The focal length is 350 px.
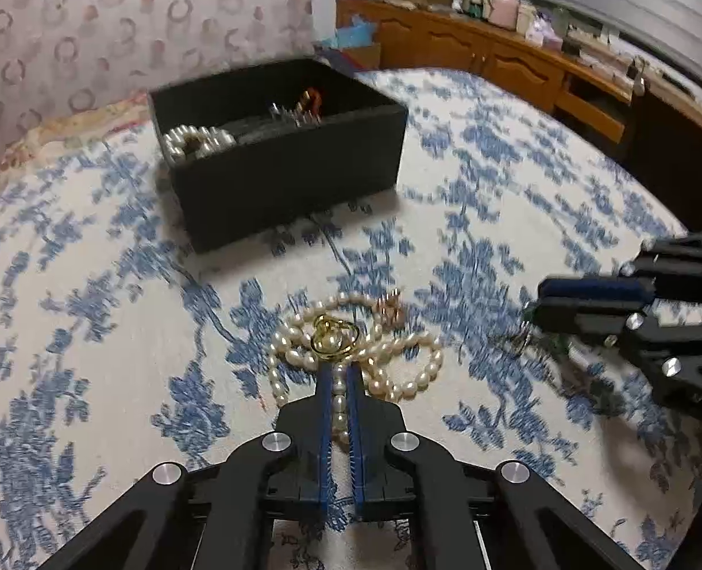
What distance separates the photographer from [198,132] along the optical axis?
198 millimetres

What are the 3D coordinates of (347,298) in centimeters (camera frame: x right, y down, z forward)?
(-0.2, 0.6, 16.0)

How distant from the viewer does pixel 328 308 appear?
0.518 feet

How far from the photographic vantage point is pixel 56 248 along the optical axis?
171 millimetres

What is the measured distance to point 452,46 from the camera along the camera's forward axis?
1.282m

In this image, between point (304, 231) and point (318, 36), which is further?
point (318, 36)

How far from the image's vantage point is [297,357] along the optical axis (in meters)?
0.140

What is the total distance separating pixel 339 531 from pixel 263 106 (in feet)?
0.903

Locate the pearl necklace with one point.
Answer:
(357,347)

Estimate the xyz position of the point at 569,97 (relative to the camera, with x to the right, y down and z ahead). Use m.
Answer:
(0.801, -0.678, 0.976)

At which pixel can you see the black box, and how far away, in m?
(282,169), 0.162 m

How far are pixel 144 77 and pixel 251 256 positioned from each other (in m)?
2.018

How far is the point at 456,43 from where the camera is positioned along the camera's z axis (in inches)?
49.54

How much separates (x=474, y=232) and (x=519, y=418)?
110 millimetres

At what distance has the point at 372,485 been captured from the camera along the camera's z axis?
0.070 m

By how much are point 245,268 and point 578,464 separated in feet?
0.595

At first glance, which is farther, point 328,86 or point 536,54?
point 536,54

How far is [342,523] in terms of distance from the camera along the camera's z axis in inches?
3.99

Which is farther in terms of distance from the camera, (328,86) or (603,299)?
(328,86)
